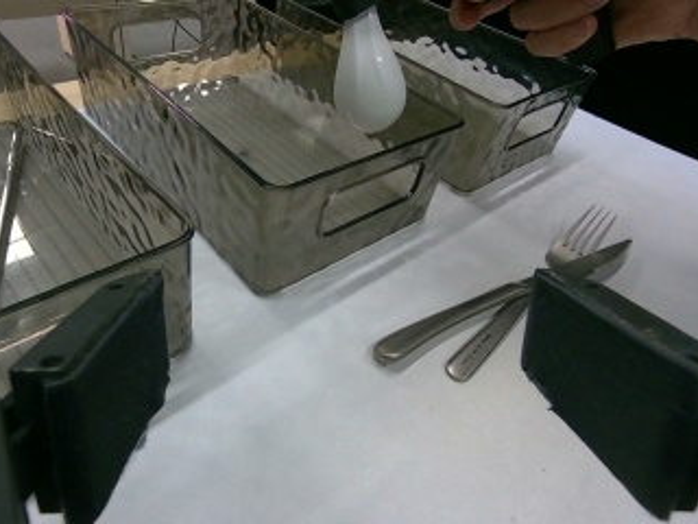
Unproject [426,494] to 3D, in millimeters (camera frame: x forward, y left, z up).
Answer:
(204, -32, -99)

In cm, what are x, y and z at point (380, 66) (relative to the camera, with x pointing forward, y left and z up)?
(26.1, -1.7, 10.7)

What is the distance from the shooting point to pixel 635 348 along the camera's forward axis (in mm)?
72

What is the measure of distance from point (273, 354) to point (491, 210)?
21.9 centimetres

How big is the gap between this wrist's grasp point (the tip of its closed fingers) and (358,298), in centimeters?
16.8

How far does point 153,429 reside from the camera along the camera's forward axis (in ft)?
0.649

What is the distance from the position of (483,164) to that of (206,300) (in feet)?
0.758

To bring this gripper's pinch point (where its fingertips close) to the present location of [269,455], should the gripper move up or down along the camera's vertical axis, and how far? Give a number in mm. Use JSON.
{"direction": "down", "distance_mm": 77}

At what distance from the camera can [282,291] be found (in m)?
0.270

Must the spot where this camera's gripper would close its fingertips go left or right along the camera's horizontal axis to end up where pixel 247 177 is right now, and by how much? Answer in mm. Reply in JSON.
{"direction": "left", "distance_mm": 49}

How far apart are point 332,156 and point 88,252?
20.2 centimetres

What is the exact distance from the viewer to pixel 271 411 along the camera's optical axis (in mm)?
216

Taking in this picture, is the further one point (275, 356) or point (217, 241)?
point (217, 241)

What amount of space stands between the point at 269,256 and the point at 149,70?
0.868ft

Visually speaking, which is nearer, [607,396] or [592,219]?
[607,396]

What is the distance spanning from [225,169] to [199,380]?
0.341ft

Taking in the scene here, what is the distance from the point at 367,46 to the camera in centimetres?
25.6

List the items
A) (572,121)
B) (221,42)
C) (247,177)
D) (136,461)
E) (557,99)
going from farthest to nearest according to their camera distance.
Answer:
1. (572,121)
2. (221,42)
3. (557,99)
4. (247,177)
5. (136,461)

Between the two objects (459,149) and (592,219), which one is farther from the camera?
(592,219)

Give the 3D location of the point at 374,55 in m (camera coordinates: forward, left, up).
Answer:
(0.258, -0.013, 0.112)

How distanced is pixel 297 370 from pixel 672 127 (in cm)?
63.8

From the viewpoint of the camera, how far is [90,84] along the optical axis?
33.6 centimetres

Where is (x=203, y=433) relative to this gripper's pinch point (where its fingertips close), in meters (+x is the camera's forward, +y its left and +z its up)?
(0.088, 0.064, -0.068)

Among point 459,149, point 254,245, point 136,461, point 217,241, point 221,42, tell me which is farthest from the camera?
point 221,42

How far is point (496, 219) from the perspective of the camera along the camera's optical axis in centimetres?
36.8

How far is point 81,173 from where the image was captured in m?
0.261

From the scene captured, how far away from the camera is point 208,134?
0.236 meters
